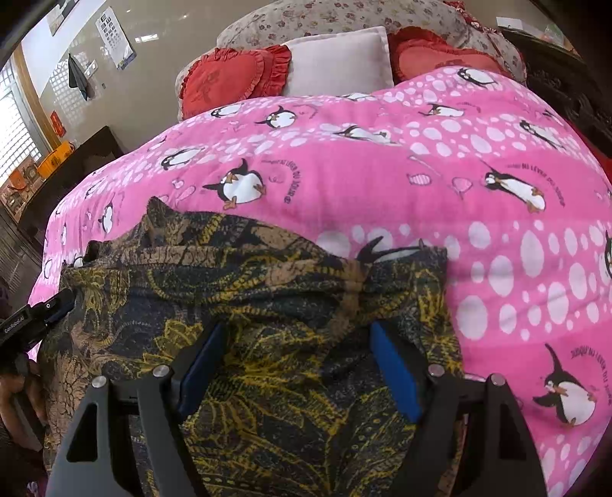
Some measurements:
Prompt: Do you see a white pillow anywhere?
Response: Yes

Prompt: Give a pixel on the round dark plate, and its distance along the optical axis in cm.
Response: I can't spot any round dark plate.

